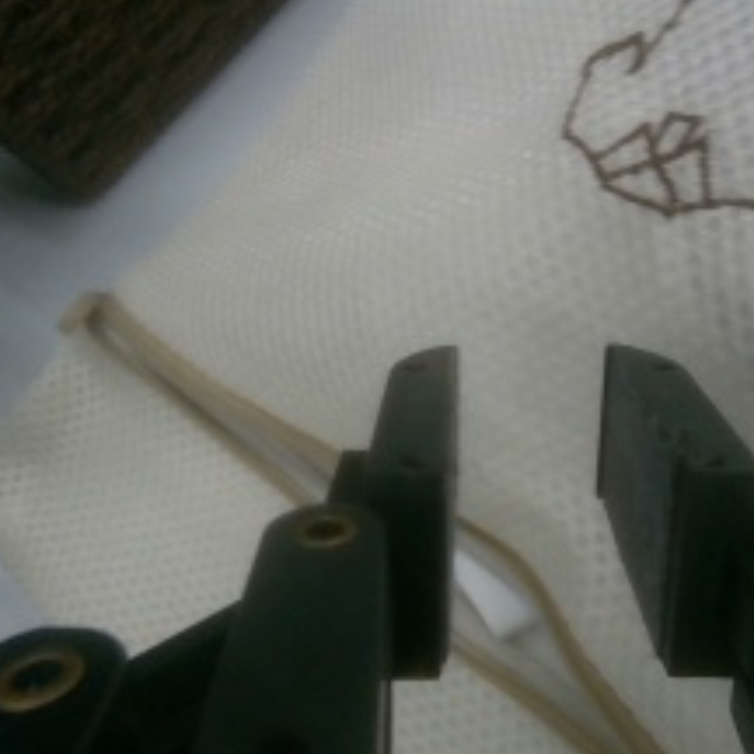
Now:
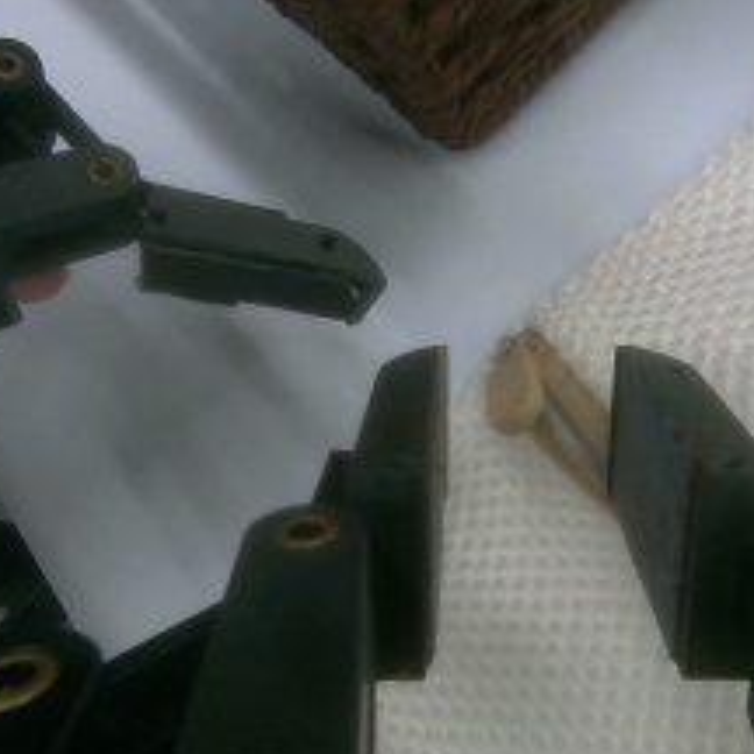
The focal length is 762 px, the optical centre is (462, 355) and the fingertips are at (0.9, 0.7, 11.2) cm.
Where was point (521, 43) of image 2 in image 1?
[104, 127]
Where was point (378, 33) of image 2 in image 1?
out of view
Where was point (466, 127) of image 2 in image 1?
[78, 180]
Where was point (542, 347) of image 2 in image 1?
[120, 311]
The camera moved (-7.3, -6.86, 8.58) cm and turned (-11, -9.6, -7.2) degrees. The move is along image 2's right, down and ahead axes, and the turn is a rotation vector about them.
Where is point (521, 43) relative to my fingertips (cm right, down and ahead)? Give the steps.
In image 1: (104, 127)
Lens distortion: small
Corrected for the turn = (104, 127) rotated by (11, 9.6, 7.2) degrees = (268, -62)
Disparity in x = 268 − 521 = -253 px
Pixels from centre = 268 − 462 = -194 px
Depth = (focal length × move right − pixels from centre × move ahead) ÷ disparity = (762 × (-7.3) − (-194) × 8.58) ÷ (-253) = (-5562.6 − (-1664.52)) ÷ (-253) = -3898.08 ÷ (-253) = 15.4 cm
Right of the camera = (x − centre x) × depth ÷ focal length = (521 − 462) × 15.4 ÷ 762 = 1.2 cm
Down from the camera = (y − centre y) × depth ÷ focal length = (43 − 355) × 15.4 ÷ 762 = -6.3 cm
From the fingertips = (right, down, depth) − fingertips = (1.2, -6.3, 15.4) − (0.9, 0.7, 11.2) = (0.3, -7.0, 4.2) cm
Between the fingers? no
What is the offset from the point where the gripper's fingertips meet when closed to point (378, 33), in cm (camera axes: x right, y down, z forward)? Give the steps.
In image 1: out of view, so can't triangulate
Depth by eye ≈ 13.1 cm
Right of the camera = (x − centre x) × depth ÷ focal length = (378 − 462) × 13.1 ÷ 762 = -1.4 cm
Down from the camera = (y − centre y) × depth ÷ focal length = (33 − 355) × 13.1 ÷ 762 = -5.5 cm
From the fingertips = (right, down, depth) − fingertips = (-1.4, -5.5, 13.1) − (0.9, 0.7, 11.2) = (-2.3, -6.2, 1.9) cm
Between the fingers? no
